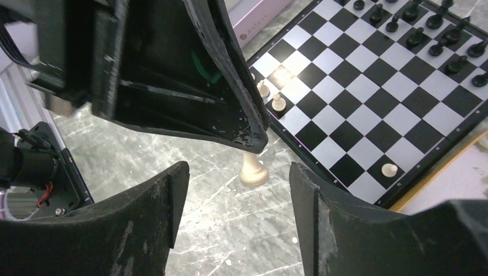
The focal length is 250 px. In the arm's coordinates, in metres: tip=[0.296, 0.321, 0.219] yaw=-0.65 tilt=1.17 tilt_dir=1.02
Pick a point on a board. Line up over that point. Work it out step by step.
Board: at (378, 111)
Going straight down, the gripper lands at: (280, 193)
Offset right in the picture: about 0.135 m
Offset up in the picture: about 0.100 m
Picture right, in the arm's axes = (cos(yaw), sin(yaw)) = (cos(-0.65), sin(-0.65)) = (0.796, -0.605)
Picture up, in the arm's axes = (-sin(yaw), cos(yaw)) = (0.605, 0.796)
Move = offset right * picture right + offset up * picture up = 0.135 * (0.796, -0.605) + 0.100 * (0.605, 0.796) = (0.168, -0.002) m
New position = tip + move = (0.296, 0.321) + (0.168, -0.002) = (0.464, 0.319) m
Length of the move = sqrt(0.168^2 + (-0.002)^2) = 0.168 m
Lined up already (within 0.02 m)? 0.168 >= 0.02, so no
